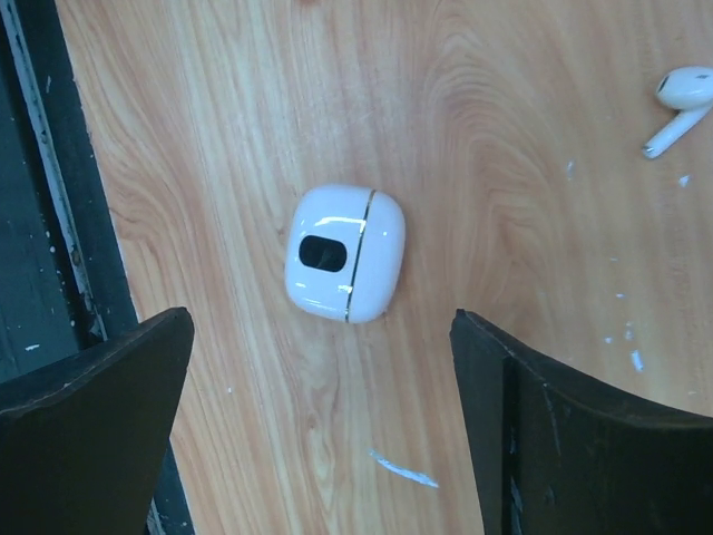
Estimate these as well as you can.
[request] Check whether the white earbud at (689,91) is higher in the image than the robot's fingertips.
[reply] yes
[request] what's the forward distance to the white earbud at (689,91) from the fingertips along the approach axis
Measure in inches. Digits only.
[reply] 2.7
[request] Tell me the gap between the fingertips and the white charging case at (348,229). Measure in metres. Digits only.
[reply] 0.044
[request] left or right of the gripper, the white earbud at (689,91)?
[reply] right
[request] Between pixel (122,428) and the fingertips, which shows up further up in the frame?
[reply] the fingertips
